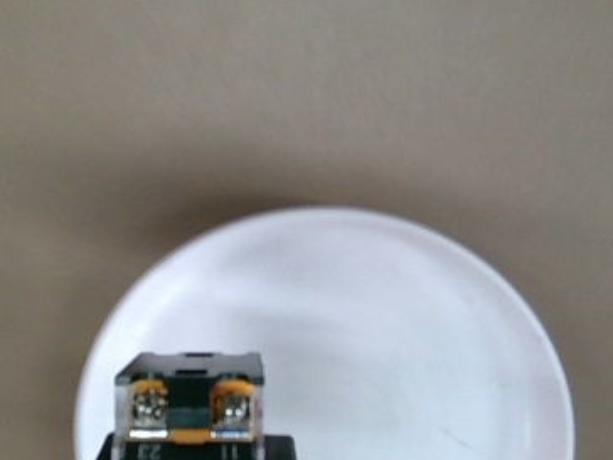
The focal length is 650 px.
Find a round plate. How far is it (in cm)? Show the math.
Position in the image: (411, 354)
Opposite edges: (107, 320), (572, 423)
Span in pixels = sqrt((572 - 107)**2 + (423 - 320)**2) = 476 px
Physical span ~ 17.7 cm
Distance from the camera = focal length * physical span / span in pixels = 650 * 17.7 / 476 = 24.2 cm
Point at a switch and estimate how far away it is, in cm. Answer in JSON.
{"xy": [191, 450], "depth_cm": 12.0}
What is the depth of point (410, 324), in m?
0.25
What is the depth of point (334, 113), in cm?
24.2
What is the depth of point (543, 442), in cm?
24.4
